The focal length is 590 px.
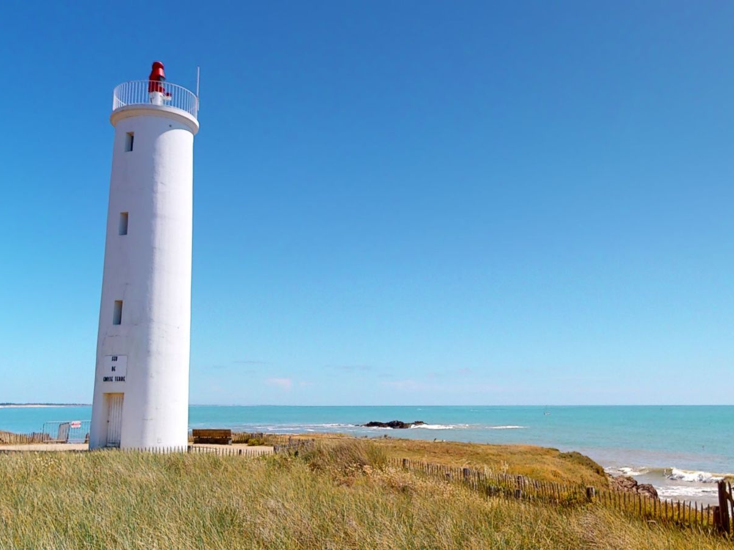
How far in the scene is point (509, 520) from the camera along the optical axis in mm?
8101

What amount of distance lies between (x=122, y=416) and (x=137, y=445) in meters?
1.03

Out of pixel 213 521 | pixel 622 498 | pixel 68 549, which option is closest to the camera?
pixel 68 549

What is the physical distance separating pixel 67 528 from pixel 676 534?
8259mm

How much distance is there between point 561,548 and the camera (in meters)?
6.92

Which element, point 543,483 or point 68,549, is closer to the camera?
point 68,549

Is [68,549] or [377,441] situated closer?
[68,549]

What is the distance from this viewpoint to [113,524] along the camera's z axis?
286 inches

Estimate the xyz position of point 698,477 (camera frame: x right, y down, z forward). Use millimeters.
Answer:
(16769, 10251, 29548)

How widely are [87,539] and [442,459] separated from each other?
2010 cm

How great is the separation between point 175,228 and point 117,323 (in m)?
3.34

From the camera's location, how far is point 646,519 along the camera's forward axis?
31.8ft

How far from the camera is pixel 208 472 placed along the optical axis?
37.8 feet

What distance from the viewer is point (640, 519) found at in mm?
9510

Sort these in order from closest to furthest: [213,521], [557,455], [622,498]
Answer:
[213,521]
[622,498]
[557,455]

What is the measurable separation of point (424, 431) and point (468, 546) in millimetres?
65837

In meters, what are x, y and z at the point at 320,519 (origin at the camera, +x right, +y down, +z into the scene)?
(-0.60, 3.18, 7.62)

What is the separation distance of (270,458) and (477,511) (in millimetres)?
7601

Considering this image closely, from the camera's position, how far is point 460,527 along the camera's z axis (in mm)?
7400

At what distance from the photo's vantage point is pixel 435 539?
680 centimetres

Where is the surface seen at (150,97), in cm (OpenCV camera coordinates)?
(-702, -575, 1908)

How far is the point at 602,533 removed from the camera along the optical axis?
7467 mm

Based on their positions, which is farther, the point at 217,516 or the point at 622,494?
the point at 622,494
